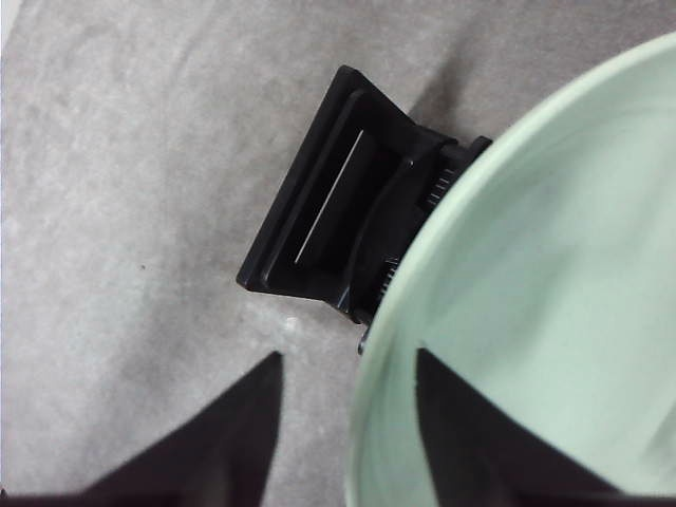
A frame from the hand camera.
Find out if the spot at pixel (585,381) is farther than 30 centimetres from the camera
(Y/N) N
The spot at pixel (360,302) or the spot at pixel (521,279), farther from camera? The spot at pixel (360,302)
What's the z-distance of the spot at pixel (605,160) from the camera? 12.4 centimetres
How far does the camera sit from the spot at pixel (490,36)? 26.6 centimetres
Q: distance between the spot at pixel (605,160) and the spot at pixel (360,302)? 15.7 centimetres
